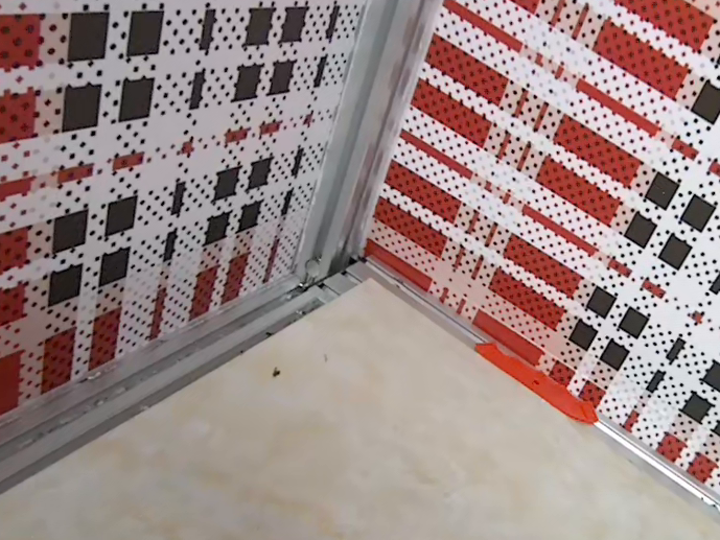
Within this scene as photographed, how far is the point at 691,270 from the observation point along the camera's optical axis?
494mm

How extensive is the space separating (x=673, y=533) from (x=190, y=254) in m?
0.380

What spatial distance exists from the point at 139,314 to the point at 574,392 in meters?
0.335

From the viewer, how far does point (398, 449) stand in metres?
0.455

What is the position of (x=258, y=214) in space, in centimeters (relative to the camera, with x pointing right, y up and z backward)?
(-6.6, 3.6, -56.7)

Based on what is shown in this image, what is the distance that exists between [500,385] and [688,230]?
18.1 cm

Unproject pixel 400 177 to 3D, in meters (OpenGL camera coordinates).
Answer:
(0.040, 0.072, -0.609)

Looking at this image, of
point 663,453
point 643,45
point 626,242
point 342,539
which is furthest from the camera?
point 663,453

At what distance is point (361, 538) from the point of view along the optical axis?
0.396m

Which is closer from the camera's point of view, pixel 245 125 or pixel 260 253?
pixel 245 125

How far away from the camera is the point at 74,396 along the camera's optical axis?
49.8 centimetres

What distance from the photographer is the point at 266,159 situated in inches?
21.19

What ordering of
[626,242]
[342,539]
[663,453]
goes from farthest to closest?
[663,453] → [626,242] → [342,539]

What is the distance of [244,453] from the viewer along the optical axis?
0.425m

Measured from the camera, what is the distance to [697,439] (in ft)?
1.759

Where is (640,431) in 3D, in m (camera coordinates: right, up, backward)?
(0.240, -0.130, -0.563)

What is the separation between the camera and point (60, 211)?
1.391 feet

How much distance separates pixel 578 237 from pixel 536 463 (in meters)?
0.172

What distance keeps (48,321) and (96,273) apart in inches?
1.37

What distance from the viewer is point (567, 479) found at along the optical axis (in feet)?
1.541

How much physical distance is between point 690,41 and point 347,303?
0.305m

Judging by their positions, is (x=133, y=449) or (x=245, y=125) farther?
(x=245, y=125)
